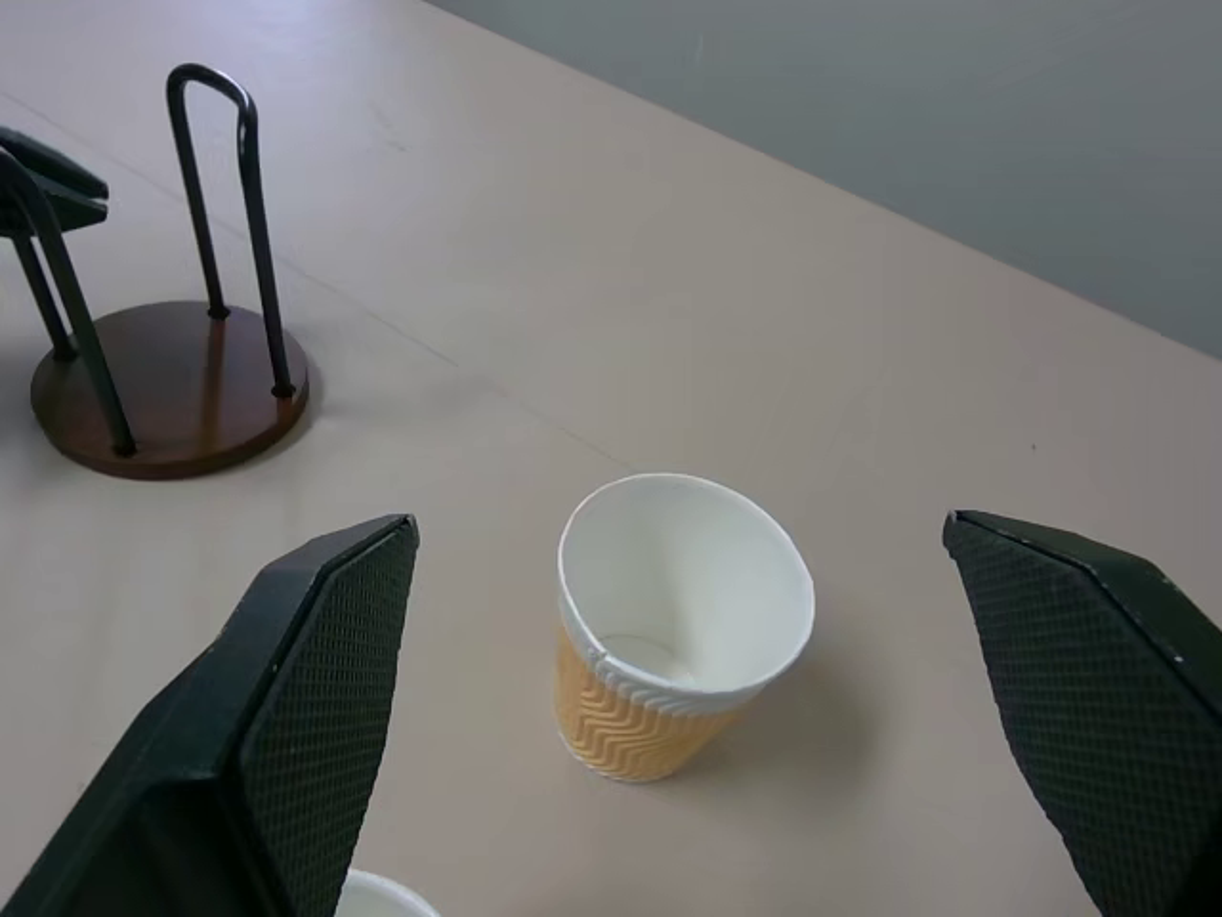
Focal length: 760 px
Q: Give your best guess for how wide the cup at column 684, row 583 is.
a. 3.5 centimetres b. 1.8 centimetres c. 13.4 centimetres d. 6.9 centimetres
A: d.
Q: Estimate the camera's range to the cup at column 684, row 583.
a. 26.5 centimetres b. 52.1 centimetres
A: a.
